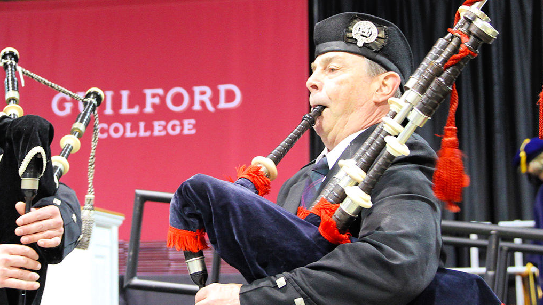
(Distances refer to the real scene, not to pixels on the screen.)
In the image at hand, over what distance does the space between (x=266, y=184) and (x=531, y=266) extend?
420 centimetres

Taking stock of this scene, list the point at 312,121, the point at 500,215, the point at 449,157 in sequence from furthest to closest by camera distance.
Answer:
the point at 500,215 > the point at 312,121 > the point at 449,157

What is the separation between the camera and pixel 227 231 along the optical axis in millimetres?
1293

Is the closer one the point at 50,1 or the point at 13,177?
the point at 13,177

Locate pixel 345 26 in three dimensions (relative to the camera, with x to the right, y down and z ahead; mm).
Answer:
(130, -222, 1562)

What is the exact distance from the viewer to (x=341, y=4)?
639 cm

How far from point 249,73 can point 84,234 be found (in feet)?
14.2

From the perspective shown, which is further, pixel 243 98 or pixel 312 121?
pixel 243 98

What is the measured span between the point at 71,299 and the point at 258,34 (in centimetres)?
288

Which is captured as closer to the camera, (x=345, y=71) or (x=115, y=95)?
(x=345, y=71)

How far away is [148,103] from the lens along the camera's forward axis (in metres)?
6.27

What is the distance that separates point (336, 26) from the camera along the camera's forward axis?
1.57 metres

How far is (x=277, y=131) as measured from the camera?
6099 millimetres

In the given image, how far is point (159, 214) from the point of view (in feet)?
19.9

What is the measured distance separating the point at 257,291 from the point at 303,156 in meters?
4.72

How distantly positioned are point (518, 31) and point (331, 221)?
17.1 feet

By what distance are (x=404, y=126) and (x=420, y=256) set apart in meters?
0.19

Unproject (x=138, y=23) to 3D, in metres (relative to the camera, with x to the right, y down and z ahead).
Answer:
(-0.96, -0.94, 6.31)

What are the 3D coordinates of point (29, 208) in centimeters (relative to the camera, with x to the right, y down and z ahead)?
(-41, 10, 149)

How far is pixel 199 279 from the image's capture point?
140 centimetres

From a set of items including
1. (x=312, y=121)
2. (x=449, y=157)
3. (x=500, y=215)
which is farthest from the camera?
(x=500, y=215)

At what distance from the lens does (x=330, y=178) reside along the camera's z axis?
4.99 ft

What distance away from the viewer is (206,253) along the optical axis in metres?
5.51
